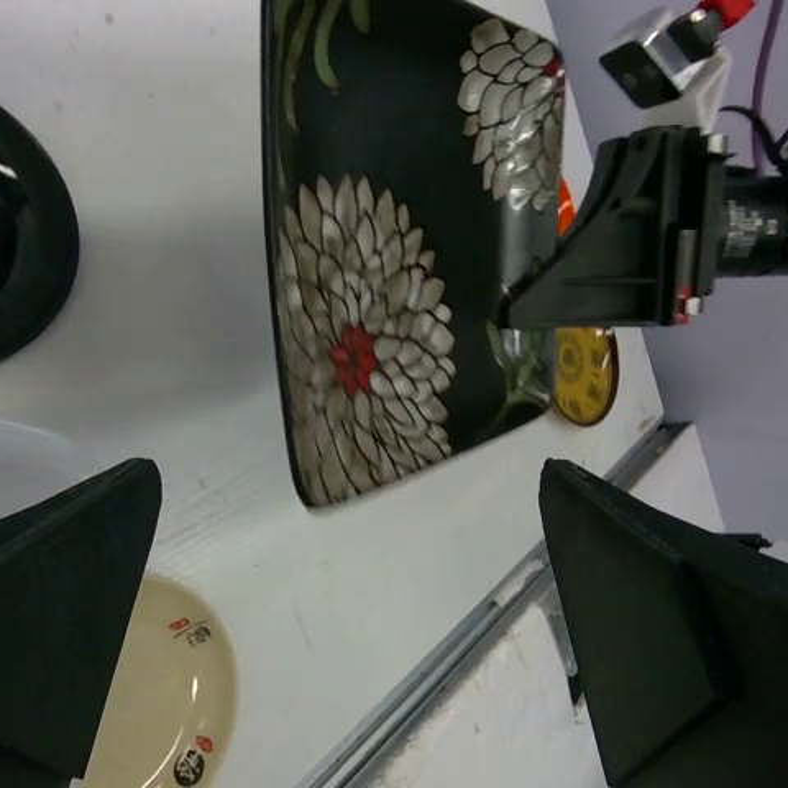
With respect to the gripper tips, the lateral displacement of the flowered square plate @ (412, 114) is 2.1 centimeters to the right.
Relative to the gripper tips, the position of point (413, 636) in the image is lower.
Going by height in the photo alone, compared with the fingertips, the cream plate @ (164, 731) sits lower.
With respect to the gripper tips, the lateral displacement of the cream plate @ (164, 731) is 11.0 centimeters to the left.
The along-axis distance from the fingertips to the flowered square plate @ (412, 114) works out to 15.7 centimeters.
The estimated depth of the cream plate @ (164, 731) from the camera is 35.6 centimeters.
